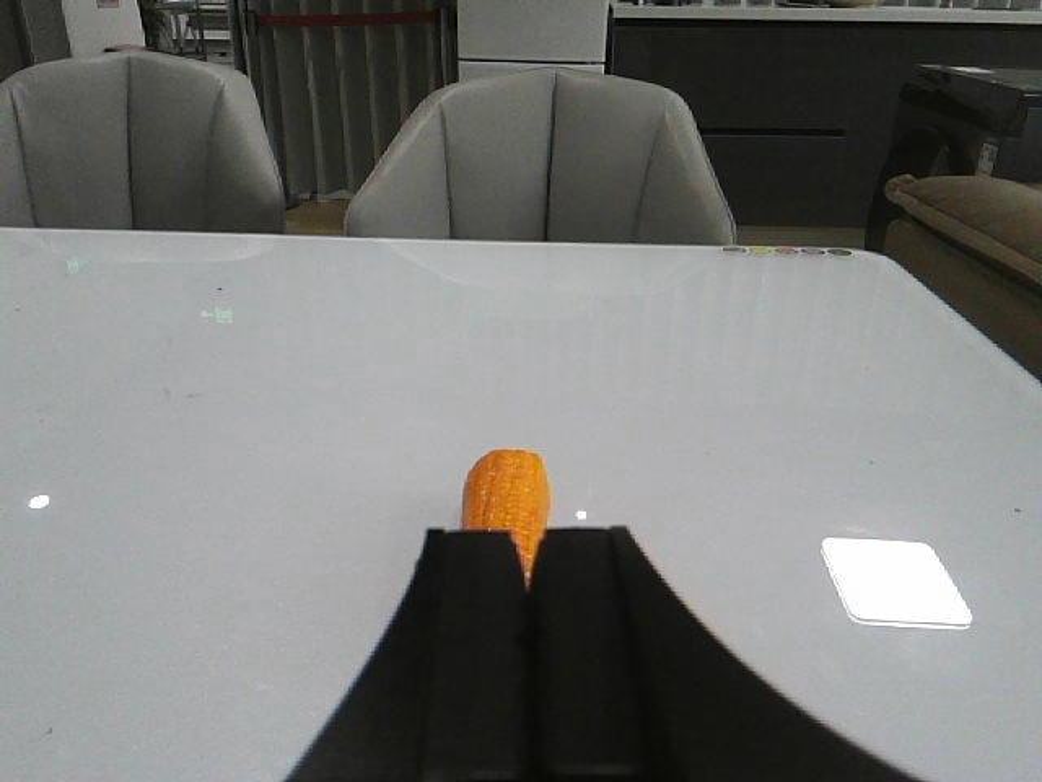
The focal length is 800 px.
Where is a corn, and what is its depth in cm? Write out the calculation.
Position in the image: (508, 487)
Edges: (462, 503), (546, 520)
Apparent span = √((546 - 462)² + (520 - 503)²) = 86 px
Actual span ≈ 4.0 cm
Depth = focal length · actual span / apparent span = 800 · 4.0 / 86 = 37.2 cm
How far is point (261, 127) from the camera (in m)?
1.133
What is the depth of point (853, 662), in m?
0.347
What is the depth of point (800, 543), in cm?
42.0
